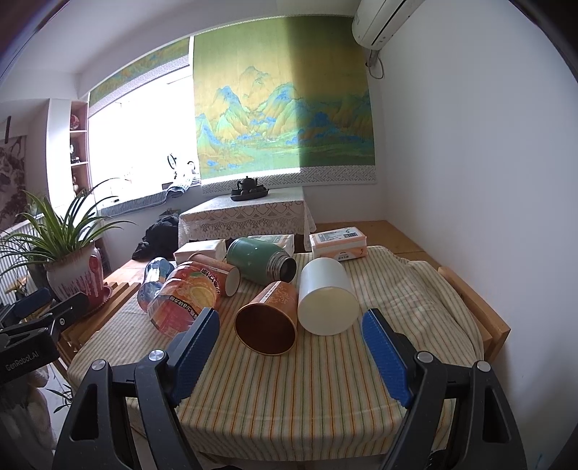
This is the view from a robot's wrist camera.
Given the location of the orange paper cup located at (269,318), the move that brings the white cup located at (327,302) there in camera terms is 68 mm left, 20 mm down and 4 mm forward.
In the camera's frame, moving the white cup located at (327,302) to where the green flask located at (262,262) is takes 88 mm left, 41 mm up and 112 mm forward.
